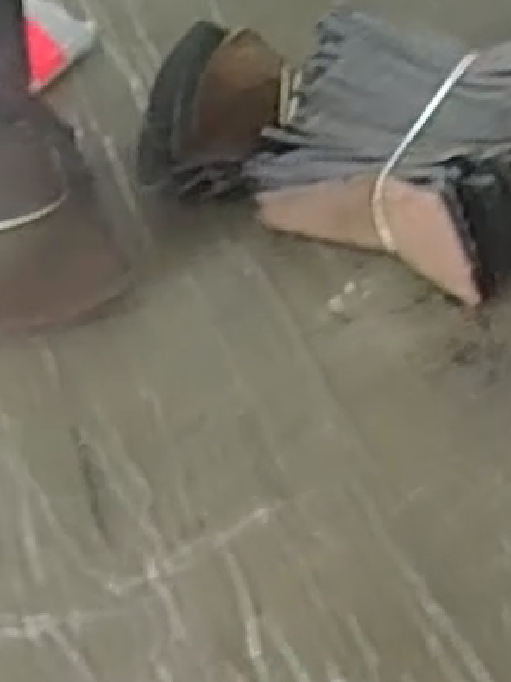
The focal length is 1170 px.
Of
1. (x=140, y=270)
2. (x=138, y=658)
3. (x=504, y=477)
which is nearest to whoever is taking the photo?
(x=138, y=658)

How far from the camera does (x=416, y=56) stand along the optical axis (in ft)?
1.95

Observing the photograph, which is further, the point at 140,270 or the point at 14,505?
the point at 140,270

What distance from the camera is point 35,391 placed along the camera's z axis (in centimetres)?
56.7

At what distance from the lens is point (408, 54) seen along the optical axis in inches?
23.43

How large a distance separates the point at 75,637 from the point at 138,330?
0.16 meters

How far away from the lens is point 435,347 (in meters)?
0.58

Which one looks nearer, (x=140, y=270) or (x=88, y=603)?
(x=88, y=603)

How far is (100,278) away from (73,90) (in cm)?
15.9

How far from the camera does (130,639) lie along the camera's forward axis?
0.49 m

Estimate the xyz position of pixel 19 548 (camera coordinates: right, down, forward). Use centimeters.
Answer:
(-10.3, 9.1, 51.8)

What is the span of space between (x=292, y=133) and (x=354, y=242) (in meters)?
0.07

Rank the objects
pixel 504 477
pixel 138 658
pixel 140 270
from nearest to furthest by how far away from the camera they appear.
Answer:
pixel 138 658, pixel 504 477, pixel 140 270

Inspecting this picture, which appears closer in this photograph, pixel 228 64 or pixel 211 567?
pixel 211 567

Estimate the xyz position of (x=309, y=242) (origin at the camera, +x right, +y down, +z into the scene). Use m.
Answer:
(0.029, -0.052, 0.618)

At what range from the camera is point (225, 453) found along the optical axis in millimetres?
543

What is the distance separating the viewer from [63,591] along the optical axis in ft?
1.66

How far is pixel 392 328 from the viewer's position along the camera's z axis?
23.11 inches

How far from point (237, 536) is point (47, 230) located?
6.81 inches

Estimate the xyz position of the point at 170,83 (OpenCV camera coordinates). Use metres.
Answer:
(-0.045, -0.137, 0.627)

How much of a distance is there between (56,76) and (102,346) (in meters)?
0.19

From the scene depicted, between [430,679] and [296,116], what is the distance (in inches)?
11.47

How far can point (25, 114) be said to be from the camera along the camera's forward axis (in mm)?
500
